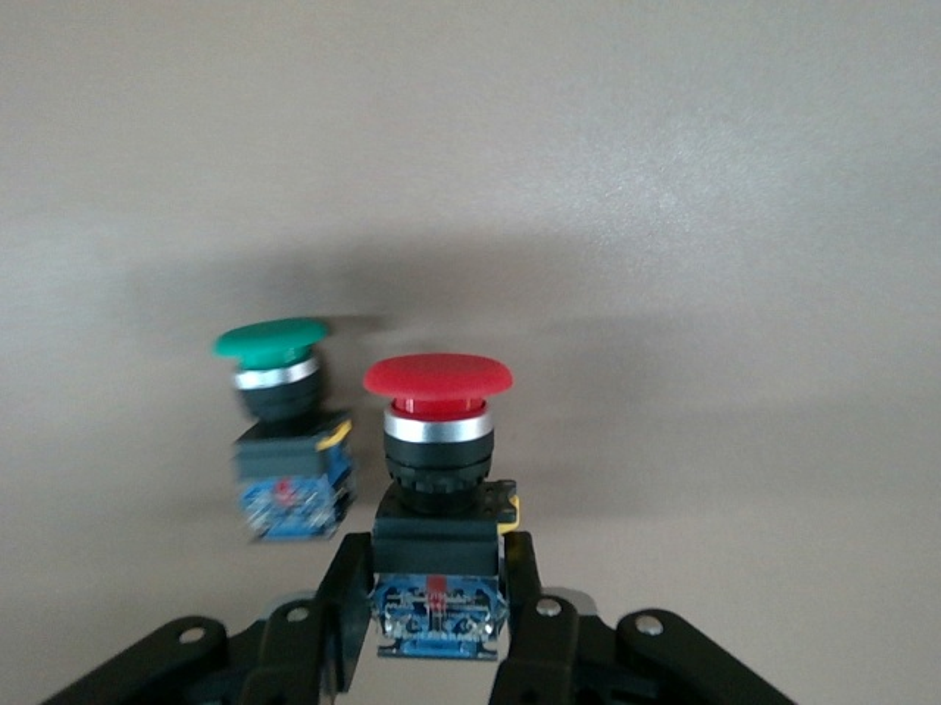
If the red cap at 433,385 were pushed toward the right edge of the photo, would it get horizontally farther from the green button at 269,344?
yes
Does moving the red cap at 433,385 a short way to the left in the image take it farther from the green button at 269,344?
no
